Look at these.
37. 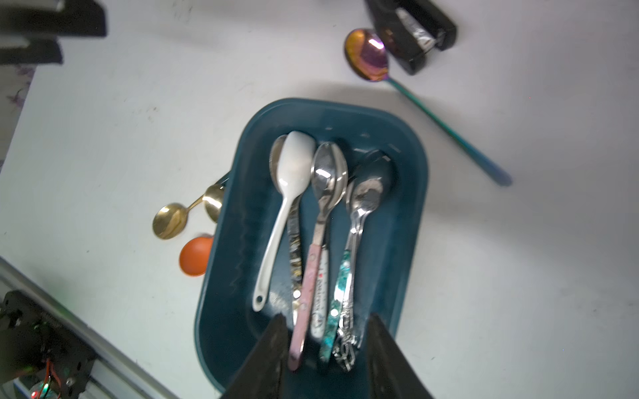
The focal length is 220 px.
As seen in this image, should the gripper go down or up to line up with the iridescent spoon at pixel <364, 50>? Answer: up
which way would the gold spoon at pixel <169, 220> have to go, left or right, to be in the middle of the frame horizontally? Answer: right
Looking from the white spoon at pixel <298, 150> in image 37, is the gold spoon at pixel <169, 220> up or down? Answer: down
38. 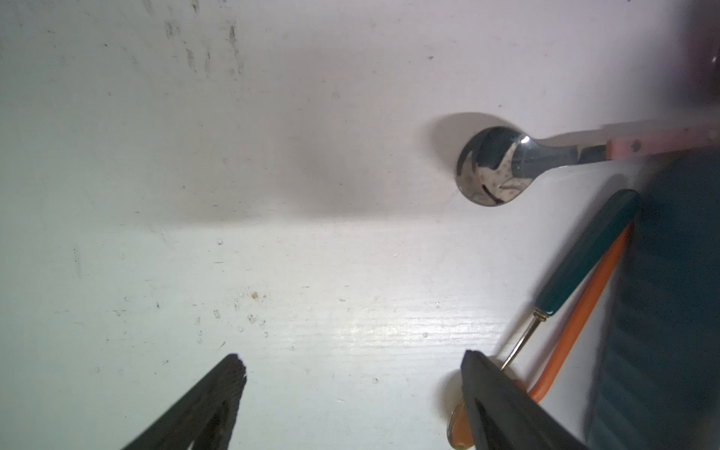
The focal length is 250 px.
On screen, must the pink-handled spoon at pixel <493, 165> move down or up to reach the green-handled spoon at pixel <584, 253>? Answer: down
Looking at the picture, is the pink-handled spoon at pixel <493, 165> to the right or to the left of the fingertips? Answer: right
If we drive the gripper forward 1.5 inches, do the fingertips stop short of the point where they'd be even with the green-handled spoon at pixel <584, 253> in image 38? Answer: yep
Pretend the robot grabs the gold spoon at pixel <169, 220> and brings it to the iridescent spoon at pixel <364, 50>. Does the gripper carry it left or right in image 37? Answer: right
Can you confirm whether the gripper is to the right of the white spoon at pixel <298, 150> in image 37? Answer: yep
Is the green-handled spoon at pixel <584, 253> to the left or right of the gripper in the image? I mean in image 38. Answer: right
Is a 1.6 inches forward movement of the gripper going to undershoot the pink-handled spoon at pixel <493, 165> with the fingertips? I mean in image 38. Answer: yep
